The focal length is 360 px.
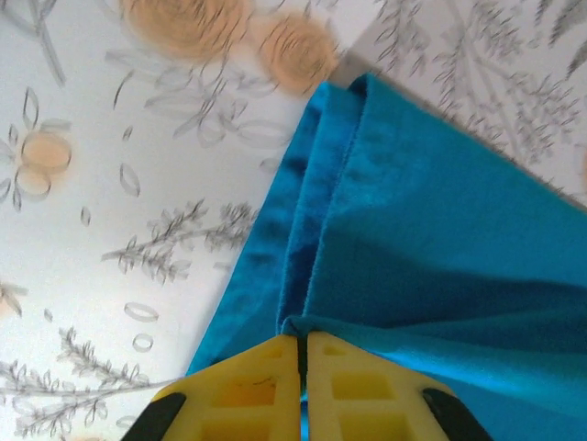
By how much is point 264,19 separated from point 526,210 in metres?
0.14

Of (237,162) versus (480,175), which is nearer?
(237,162)

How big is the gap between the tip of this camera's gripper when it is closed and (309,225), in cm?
4.9

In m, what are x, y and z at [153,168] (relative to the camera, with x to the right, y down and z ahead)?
(-0.047, -0.017, 0.117)

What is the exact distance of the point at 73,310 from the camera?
0.381ft

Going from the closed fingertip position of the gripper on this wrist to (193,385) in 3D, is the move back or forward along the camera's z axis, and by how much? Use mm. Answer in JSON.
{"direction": "back", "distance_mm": 28}

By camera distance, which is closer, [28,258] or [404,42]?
[28,258]

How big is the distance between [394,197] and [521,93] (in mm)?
83

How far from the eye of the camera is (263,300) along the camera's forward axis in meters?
0.13

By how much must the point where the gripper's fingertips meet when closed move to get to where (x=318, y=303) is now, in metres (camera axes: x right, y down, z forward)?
(0.006, -0.004, 0.039)

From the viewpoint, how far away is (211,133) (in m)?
0.12

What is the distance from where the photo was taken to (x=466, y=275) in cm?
15.5

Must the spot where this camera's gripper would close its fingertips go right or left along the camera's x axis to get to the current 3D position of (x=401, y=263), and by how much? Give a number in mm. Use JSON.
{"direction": "right", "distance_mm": 41}

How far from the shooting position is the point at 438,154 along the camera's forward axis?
0.14 m

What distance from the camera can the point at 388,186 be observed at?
5.34 inches

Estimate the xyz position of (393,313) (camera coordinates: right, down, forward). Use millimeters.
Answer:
(39, 38, 145)

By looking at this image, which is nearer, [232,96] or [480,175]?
[232,96]

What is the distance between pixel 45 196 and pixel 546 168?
0.684ft

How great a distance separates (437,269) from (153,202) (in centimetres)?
11.5

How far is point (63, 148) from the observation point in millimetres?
109

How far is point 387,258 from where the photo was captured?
14.2 cm

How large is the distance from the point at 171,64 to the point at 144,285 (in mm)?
74

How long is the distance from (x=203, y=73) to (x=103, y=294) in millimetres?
81

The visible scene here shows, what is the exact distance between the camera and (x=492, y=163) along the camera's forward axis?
0.503ft

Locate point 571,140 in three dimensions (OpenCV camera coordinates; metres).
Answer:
(0.135, -0.040, 0.174)
